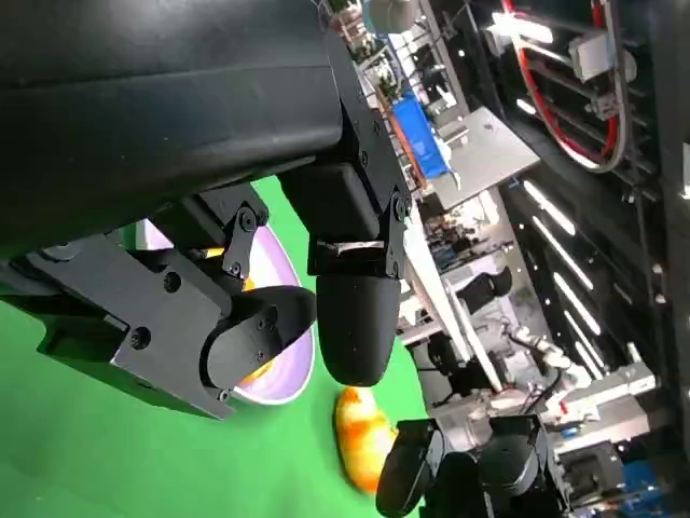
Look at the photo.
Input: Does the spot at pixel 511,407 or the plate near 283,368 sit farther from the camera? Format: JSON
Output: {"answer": "spot at pixel 511,407"}
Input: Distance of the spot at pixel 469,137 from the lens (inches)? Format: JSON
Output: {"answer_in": 64.7}
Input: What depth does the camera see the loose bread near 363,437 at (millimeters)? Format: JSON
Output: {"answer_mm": 383}
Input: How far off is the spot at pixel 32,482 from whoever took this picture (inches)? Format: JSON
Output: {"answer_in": 6.2}
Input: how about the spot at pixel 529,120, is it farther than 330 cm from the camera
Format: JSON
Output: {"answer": true}
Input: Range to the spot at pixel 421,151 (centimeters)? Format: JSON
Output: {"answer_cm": 118.8}
